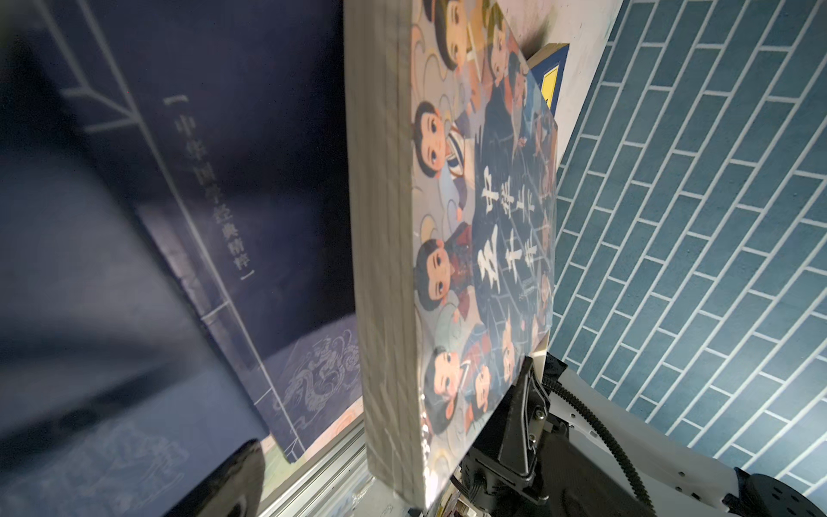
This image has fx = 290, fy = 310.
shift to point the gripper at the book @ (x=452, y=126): Right: 1.8 cm, up: 8.8 cm
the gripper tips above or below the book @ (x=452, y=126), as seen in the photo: Below
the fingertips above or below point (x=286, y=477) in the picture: Above
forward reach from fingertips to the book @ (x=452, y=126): 4.8 cm
